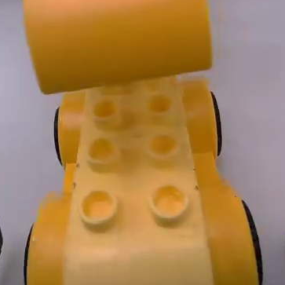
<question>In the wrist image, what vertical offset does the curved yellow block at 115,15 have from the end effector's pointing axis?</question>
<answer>up: 65 millimeters</answer>
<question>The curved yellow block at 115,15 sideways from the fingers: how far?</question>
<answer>left: 6 millimeters</answer>
